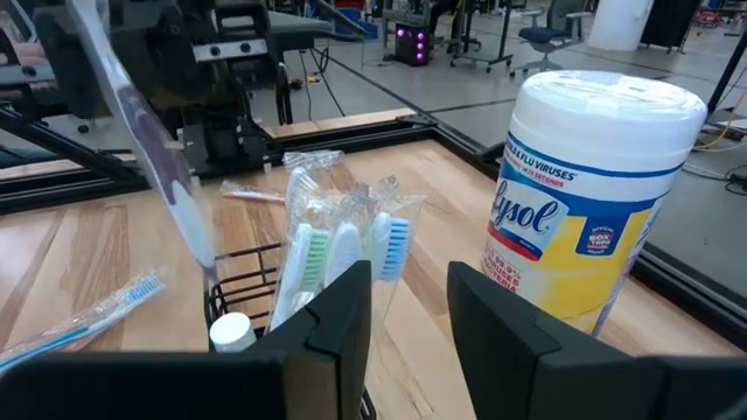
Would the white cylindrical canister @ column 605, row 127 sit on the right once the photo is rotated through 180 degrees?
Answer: No
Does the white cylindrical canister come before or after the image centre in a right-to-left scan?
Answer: Before
